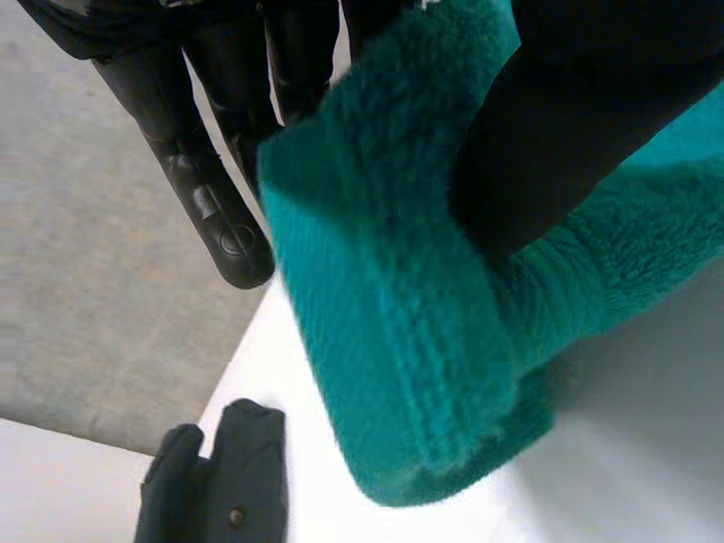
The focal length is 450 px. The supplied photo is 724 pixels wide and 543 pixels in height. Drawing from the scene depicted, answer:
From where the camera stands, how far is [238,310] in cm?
67.3

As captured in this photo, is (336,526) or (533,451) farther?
(336,526)

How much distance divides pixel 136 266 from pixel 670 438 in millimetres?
625

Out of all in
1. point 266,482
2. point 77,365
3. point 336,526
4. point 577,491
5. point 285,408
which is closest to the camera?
point 577,491

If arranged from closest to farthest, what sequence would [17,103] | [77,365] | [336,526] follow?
[336,526] → [17,103] → [77,365]

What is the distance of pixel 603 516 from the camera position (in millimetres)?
156

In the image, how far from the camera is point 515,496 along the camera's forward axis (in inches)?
7.34

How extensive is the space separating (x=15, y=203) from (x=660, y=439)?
2.226 feet

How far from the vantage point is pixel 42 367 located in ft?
1.949

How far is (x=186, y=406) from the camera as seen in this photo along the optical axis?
0.676 metres

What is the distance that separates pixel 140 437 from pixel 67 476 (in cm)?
11.1

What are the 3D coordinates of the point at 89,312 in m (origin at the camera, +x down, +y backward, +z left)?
(0.051, -0.601, 0.372)

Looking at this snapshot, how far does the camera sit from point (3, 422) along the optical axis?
57.5cm

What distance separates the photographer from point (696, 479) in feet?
0.457

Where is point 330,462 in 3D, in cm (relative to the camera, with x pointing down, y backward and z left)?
(13.1, -31.1, 2.3)

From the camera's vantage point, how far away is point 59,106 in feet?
1.771

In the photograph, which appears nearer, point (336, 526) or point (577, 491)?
point (577, 491)

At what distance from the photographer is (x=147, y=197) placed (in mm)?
596

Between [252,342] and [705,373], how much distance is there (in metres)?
0.549

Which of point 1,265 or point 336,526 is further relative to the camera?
point 1,265

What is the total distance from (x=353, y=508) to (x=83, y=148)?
1.788 ft

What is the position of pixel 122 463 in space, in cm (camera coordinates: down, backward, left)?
(26.4, -61.8, 33.7)

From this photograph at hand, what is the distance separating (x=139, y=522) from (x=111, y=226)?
40.2cm
